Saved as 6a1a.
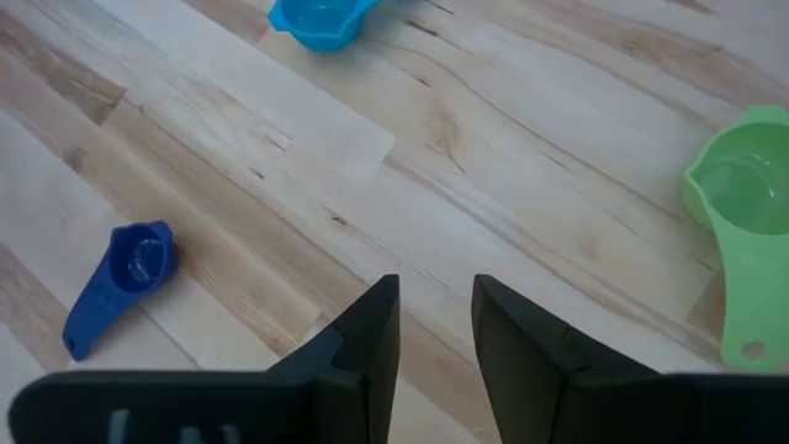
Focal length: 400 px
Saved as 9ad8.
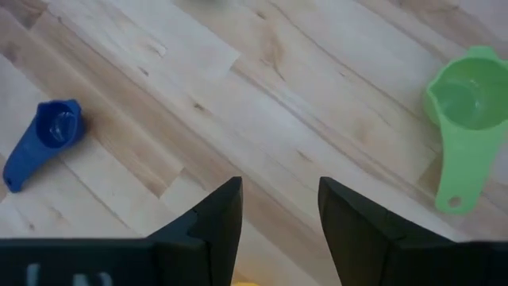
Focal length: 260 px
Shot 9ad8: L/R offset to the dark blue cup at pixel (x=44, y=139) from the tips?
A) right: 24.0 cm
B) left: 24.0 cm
B) left: 24.0 cm
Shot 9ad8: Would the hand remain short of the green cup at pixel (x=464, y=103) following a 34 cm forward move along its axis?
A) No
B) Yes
A) No
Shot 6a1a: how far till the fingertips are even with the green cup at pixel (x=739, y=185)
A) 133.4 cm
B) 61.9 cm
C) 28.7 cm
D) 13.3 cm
D) 13.3 cm
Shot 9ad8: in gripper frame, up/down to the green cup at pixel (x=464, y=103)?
up: 1.0 cm
